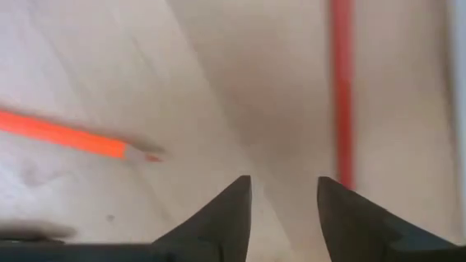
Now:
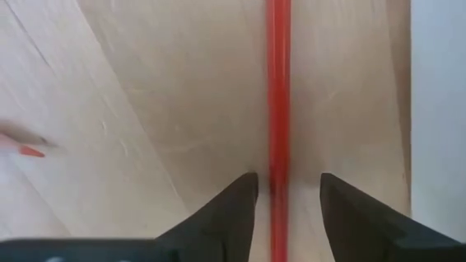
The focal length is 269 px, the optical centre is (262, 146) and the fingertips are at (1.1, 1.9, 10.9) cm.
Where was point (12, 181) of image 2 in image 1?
[138, 187]
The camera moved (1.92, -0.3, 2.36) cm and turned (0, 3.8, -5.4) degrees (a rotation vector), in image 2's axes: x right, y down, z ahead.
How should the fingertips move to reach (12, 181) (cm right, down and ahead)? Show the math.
Same point in image 1: (138, 187)
Lens distortion: small
Corrected for the turn = (138, 187) rotated by (0, -3.8, 5.4) degrees = (112, 175)
Parallax in x = 112 - 12 = 100 px
Pixels from centre = 112 - 262 = -150 px
Depth = (focal length * move right - pixels from centre * move ahead) / parallax = (269 * 1.92 - (-150) * 2.36) / 100 = (516.48 - (-354)) / 100 = 870.48 / 100 = 8.7 cm
Right of the camera = (x - centre x) * depth / focal length = (12 - 262) * 8.7 / 269 = -8.1 cm
Down from the camera = (y - centre y) * depth / focal length = (181 - 146) * 8.7 / 269 = 1.1 cm
Offset = (right, down, depth) - fingertips = (-8.1, 1.1, 8.7) - (1.1, 1.9, 10.9) = (-9.2, -0.8, -2.2) cm
Between the fingers? no
